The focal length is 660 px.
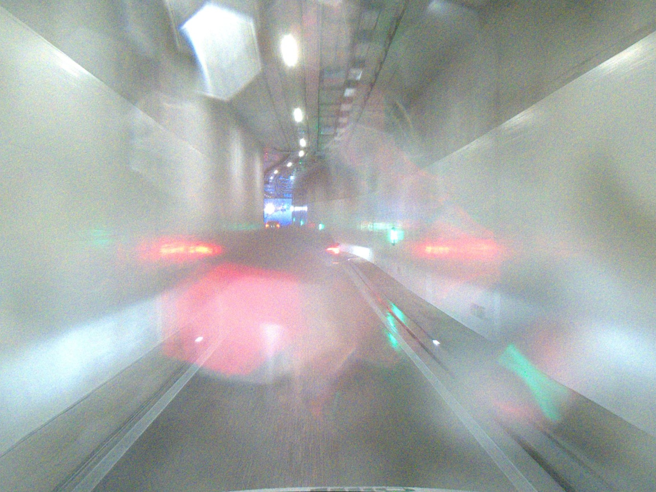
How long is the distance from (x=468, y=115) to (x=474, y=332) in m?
3.58

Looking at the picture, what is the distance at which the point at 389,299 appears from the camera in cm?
1610

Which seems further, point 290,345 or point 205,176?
point 205,176

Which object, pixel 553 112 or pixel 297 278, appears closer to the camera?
pixel 553 112

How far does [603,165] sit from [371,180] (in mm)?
24443

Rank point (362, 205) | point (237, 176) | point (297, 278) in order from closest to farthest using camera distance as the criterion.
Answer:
point (237, 176) < point (297, 278) < point (362, 205)

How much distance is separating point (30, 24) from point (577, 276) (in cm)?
549

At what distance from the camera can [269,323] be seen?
12.1 meters

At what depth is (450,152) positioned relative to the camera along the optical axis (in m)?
13.1

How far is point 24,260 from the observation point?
4887 mm

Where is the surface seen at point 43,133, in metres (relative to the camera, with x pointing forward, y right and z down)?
(5.23, -2.25, -0.85)

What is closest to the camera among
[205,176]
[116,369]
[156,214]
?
[116,369]

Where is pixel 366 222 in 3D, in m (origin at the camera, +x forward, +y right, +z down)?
(32.29, 1.89, -1.08)

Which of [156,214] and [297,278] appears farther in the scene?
[297,278]

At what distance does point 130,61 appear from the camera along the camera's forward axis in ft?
25.9

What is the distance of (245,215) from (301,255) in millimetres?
3163

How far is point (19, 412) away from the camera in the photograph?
476 centimetres

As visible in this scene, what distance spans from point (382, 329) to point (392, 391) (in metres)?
4.51

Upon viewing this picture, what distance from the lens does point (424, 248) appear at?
53.1 ft

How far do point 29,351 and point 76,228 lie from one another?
1367 millimetres

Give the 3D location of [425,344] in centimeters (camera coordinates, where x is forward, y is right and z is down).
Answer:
(984, 145, 139)

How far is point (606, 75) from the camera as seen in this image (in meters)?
6.03

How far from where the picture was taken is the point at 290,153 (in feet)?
103
